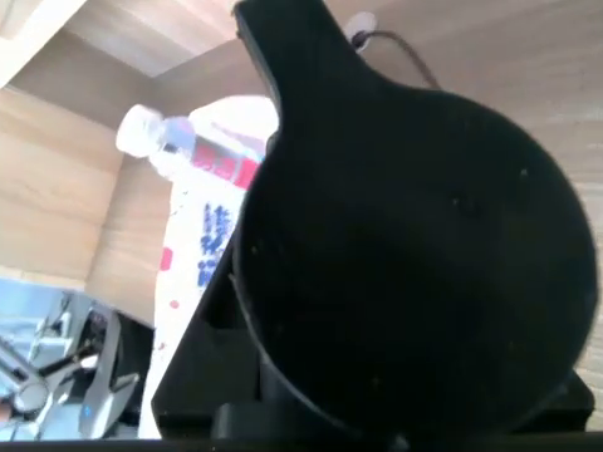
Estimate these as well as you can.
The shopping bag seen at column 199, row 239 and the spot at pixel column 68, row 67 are 57.4 centimeters apart.
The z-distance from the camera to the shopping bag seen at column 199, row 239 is 42.9 centimeters.
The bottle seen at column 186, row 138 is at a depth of 35.5 centimeters.
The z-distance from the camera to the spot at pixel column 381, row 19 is 45.0 centimeters.
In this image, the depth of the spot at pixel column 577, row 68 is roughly 29.6 centimeters.
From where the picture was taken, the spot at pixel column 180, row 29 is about 66.5 centimeters away.
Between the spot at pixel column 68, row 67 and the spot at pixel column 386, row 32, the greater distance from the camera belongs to the spot at pixel column 68, row 67.
